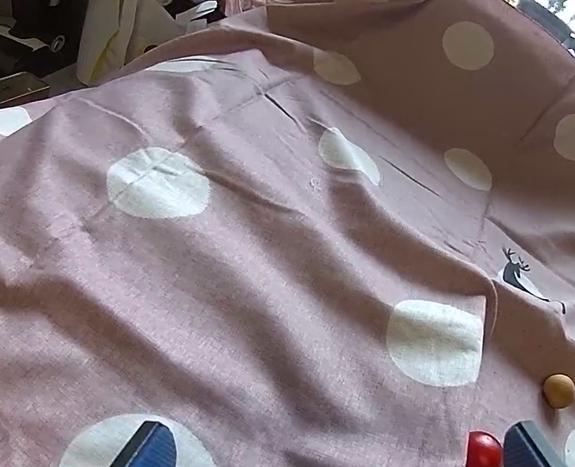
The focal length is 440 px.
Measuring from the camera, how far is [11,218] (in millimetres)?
203

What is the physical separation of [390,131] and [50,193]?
34.7cm

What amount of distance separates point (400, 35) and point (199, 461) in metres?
0.52

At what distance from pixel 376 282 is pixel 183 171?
0.473 feet

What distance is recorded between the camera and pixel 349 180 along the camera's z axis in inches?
13.10

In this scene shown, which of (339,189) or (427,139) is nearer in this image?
(339,189)

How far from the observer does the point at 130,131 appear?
291 millimetres

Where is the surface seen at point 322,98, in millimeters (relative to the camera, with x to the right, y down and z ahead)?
(33, -141, 437)

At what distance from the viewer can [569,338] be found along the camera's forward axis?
28.4 centimetres

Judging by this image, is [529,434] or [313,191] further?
[313,191]

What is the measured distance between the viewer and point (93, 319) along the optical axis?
7.29 inches

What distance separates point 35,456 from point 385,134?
416mm

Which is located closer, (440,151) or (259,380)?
(259,380)

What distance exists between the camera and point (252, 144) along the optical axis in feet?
1.09

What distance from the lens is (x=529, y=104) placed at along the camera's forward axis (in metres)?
0.49

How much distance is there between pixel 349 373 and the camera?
0.22 meters

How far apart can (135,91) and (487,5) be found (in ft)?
1.49

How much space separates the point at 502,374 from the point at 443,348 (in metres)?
0.08

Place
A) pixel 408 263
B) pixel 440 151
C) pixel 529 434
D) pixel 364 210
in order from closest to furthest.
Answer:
pixel 529 434 < pixel 408 263 < pixel 364 210 < pixel 440 151

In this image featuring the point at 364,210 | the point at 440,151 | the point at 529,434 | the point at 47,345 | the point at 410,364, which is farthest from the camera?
the point at 440,151

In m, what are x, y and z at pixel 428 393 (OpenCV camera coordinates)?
(0.074, 0.083, 0.209)

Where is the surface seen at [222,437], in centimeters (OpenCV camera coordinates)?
(-3.1, 8.9, 17.7)

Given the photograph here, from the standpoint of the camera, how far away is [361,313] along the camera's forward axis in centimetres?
24.4
